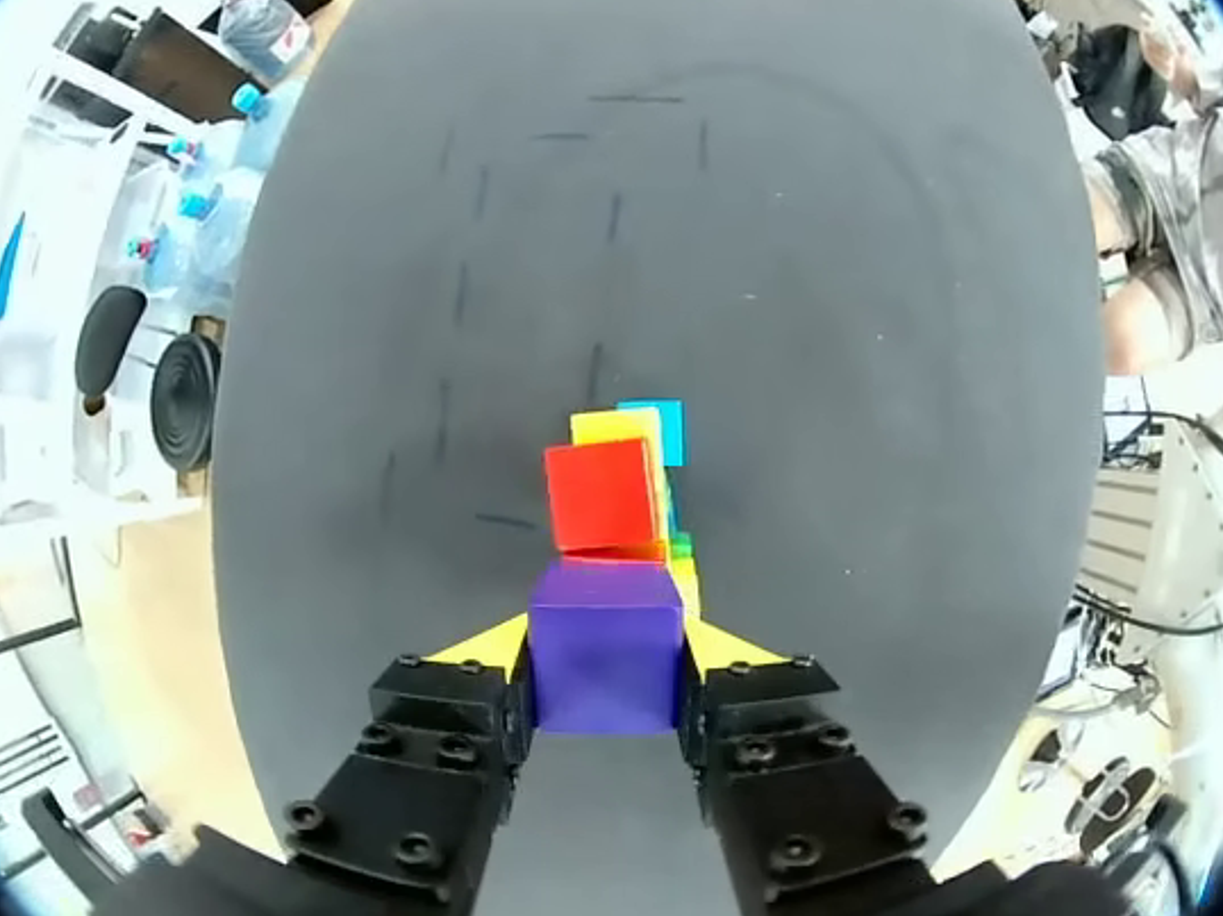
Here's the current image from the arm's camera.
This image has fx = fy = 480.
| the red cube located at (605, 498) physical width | 1 inch |
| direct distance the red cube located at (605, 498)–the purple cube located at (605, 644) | 2 inches |
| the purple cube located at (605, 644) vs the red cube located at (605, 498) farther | the red cube |
